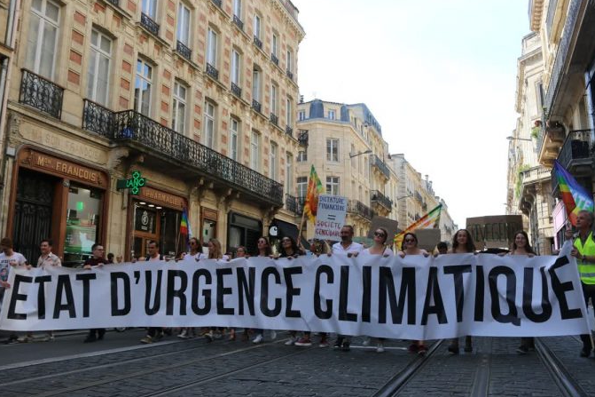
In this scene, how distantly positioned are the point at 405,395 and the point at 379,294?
9.23ft

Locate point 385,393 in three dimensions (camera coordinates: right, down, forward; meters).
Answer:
(0.79, 1.75, 4.77)

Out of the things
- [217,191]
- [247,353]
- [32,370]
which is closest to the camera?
[32,370]

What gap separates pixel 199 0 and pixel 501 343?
18.7m

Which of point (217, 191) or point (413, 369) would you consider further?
point (217, 191)

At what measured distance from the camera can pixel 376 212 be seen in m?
51.9

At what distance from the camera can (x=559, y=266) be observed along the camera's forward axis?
6.99 m

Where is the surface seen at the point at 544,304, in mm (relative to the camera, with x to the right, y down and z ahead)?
(3212, 1375, 6895)

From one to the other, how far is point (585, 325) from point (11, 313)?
8.69 meters

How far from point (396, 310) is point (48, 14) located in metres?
13.3

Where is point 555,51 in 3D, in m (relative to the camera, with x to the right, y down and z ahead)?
(12.54, -7.15, 25.78)

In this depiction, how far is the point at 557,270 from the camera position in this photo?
6990 mm

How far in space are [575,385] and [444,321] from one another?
217cm

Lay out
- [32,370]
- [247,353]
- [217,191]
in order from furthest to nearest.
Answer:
1. [217,191]
2. [247,353]
3. [32,370]

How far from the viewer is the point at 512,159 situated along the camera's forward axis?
62.3m

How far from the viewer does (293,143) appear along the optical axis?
3107 cm

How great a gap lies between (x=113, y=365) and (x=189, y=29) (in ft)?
59.3

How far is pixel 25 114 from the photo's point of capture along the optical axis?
13554 mm

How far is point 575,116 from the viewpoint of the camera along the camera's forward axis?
21984 millimetres

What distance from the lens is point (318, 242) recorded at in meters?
14.0

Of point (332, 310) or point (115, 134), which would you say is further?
point (115, 134)

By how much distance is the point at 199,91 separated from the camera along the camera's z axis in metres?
21.8

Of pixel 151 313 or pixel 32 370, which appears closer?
pixel 32 370
